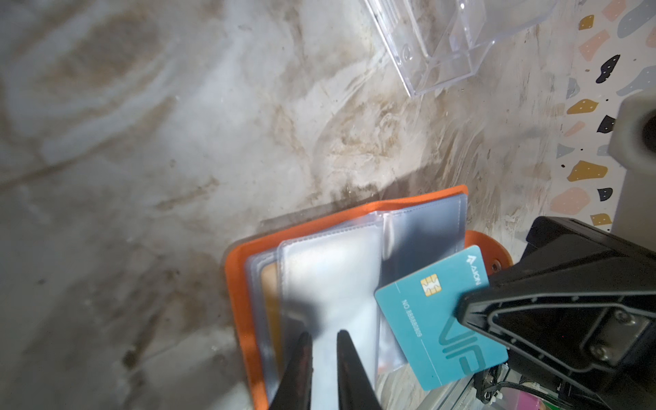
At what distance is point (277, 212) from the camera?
3.57 inches

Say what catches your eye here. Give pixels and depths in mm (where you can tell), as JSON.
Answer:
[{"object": "gold card", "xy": [270, 297], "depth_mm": 88}, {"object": "clear acrylic stand", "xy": [443, 53]}, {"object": "teal VIP card", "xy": [431, 319], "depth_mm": 123}, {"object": "clear sleeve", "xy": [330, 276]}]

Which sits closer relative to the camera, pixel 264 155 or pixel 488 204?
pixel 264 155

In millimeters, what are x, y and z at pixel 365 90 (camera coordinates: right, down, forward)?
(20, -56, 110)

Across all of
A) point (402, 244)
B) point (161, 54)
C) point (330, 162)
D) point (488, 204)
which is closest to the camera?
point (161, 54)

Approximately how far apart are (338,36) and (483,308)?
0.452 ft

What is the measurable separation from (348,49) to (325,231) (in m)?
0.075

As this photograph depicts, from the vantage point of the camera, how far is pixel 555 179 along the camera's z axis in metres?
0.511

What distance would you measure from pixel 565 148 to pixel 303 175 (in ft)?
2.199

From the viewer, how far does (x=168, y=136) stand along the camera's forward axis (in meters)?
0.066

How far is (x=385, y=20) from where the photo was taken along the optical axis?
0.112 metres

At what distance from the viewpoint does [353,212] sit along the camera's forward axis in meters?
0.112

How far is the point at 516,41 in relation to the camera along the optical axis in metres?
0.225

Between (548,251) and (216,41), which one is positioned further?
(548,251)

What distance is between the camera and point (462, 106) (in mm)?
175

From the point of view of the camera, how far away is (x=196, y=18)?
66 millimetres

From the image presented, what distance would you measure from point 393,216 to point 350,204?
2.4 centimetres

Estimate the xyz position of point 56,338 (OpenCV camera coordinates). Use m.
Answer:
(-0.067, 0.029, 0.057)
